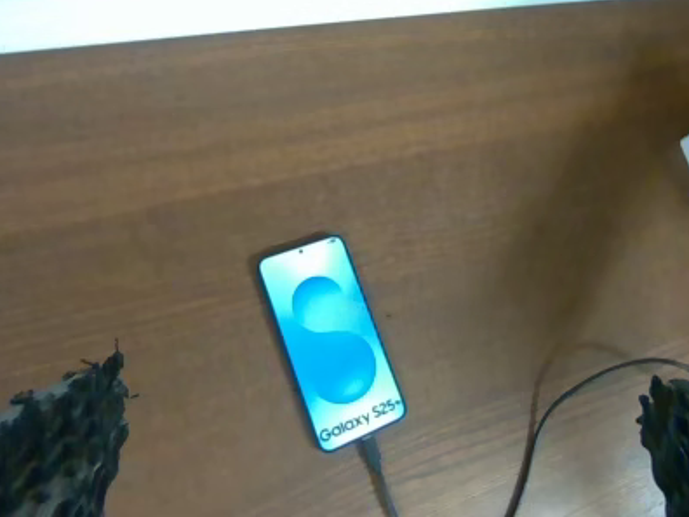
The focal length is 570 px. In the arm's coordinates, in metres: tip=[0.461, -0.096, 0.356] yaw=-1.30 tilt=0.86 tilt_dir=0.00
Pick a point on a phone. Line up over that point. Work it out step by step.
Phone: pixel (354, 404)
Where the gripper would land: (249, 416)
Offset right in the picture ≈ 0.078 m
Offset up in the picture ≈ 0.009 m
Picture right, in the arm's axes = (cos(yaw), sin(yaw)) = (cos(-1.30), sin(-1.30)) = (0.267, -0.964)
Picture up, in the arm's axes = (-sin(yaw), cos(yaw)) = (0.964, 0.267)
Move = offset right × picture right + offset up × picture up = 0.078 × (0.267, -0.964) + 0.009 × (0.964, 0.267) = (0.030, -0.073) m
Target = tip + move = (0.461, -0.096) + (0.030, -0.073) = (0.491, -0.169) m
Distance to move = √(0.030² + (-0.073)²) = 0.079 m
Lined up before moving (within 0.02 m)? 0.079 ≥ 0.02, so no
